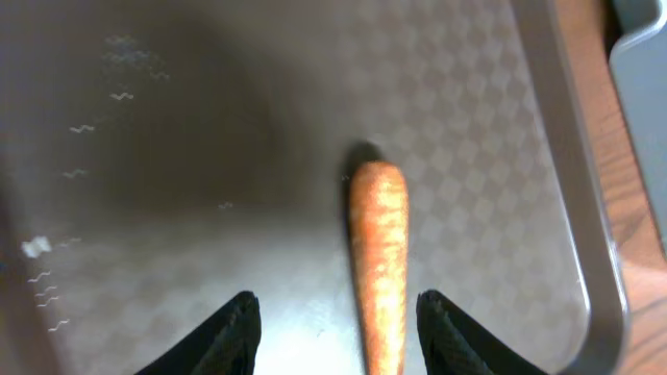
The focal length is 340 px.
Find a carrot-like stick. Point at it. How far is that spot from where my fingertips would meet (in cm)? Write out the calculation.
Where the fingertips would meet: pixel (332, 307), depth ≈ 9.5 cm
Carrot-like stick: pixel (378, 191), depth ≈ 15.4 cm
Forward = object depth - fingertip depth = 15.4 - 9.5 = 5.9 cm
Right of the fingertips ≈ 2.0 cm
Down from the fingertips ≈ -3.2 cm
Distance = √(forward² + right² + down²) = √(5.9² + 2.0² + (-3.2)²) = 7.0 cm
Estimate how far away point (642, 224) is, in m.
0.23
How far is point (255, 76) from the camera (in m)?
0.17
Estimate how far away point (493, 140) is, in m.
0.20
